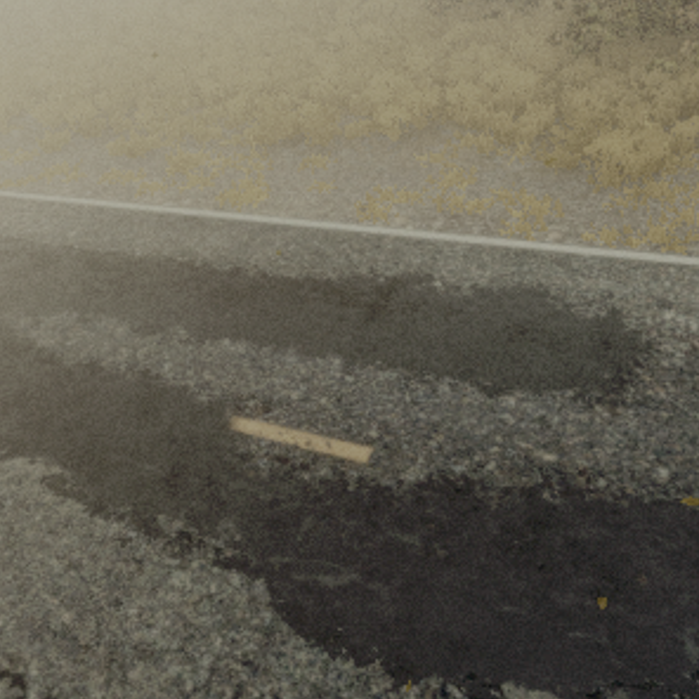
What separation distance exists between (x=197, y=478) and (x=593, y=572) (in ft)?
11.4

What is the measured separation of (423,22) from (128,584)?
1210 centimetres

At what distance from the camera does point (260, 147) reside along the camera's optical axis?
12499 mm

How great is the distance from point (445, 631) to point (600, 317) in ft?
12.4

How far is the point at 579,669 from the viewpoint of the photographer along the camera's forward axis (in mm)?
5395

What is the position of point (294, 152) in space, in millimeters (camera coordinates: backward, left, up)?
(-12187, 946, 3247)

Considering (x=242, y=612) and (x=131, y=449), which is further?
(x=131, y=449)

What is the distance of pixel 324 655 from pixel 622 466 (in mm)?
2883

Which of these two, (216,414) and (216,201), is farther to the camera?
(216,201)

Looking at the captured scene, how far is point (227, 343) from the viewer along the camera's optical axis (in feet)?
27.7

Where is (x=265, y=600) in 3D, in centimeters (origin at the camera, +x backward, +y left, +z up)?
(-606, 69, -198)

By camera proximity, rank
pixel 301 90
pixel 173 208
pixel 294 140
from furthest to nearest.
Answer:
pixel 301 90 → pixel 294 140 → pixel 173 208

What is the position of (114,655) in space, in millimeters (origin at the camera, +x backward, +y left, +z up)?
(-5921, 1863, -2385)

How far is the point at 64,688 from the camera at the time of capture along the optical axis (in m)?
5.79

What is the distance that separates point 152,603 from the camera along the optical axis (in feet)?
20.3

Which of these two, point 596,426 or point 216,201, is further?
point 216,201

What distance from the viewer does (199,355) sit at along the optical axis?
8.34 meters

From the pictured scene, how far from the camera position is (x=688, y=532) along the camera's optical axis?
602 centimetres

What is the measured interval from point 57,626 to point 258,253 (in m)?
5.19

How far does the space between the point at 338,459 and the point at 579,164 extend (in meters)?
6.05

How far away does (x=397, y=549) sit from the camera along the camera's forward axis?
6.24 meters

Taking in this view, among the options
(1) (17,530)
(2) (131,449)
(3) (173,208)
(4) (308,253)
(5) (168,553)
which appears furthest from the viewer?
(3) (173,208)

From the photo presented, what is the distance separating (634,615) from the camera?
221 inches
